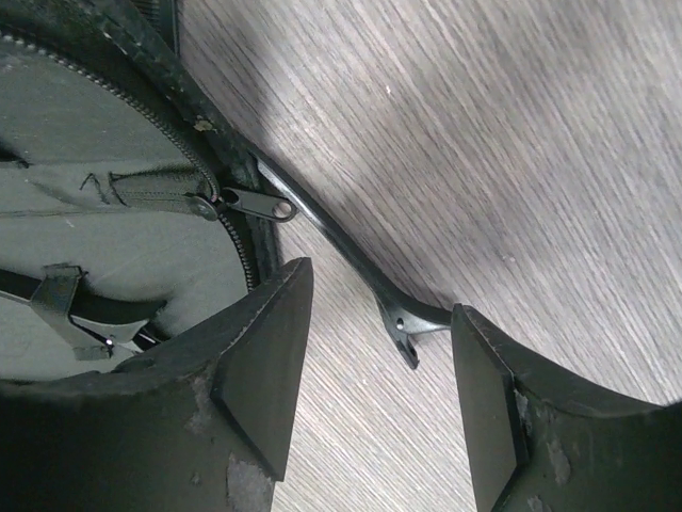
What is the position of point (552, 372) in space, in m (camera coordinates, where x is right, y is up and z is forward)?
(0.040, -0.022, 0.083)

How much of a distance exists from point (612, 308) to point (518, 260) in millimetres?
42

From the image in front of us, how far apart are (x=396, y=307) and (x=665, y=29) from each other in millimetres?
121

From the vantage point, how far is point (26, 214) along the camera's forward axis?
18.5cm

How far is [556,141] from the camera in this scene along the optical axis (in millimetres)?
143

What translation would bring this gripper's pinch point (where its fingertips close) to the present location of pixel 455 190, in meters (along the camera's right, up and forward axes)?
(0.028, 0.040, 0.007)

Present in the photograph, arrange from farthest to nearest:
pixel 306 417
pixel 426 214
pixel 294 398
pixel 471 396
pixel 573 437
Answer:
pixel 306 417 > pixel 426 214 > pixel 294 398 > pixel 471 396 > pixel 573 437

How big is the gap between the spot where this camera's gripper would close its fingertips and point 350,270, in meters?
0.031

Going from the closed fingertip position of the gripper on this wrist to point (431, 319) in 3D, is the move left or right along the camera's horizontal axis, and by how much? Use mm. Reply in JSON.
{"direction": "right", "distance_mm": 22}

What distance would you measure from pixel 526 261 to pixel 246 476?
0.120m

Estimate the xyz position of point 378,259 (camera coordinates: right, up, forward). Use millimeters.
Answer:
(15, -1, 173)

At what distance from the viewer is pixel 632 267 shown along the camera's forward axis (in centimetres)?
15.6

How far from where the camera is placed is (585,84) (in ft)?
0.441

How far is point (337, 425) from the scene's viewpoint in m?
0.213

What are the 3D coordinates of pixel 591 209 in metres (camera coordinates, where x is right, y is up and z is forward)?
(0.086, 0.016, 0.150)

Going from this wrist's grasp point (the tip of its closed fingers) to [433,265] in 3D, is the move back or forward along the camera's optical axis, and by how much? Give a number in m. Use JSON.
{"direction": "forward", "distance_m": 0.021}

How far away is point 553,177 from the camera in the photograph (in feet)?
0.486

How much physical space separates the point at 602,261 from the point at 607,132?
0.046 metres

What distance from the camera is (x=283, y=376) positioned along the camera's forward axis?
0.378 feet

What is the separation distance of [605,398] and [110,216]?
170 mm

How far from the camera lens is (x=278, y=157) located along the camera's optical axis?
16.2 centimetres

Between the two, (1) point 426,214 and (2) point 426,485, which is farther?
(2) point 426,485

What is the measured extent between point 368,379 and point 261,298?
9.2cm

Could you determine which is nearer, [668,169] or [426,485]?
[668,169]

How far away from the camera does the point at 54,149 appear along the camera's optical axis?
15.5 cm

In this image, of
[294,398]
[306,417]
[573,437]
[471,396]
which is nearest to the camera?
[573,437]

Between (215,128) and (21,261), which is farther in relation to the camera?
(21,261)
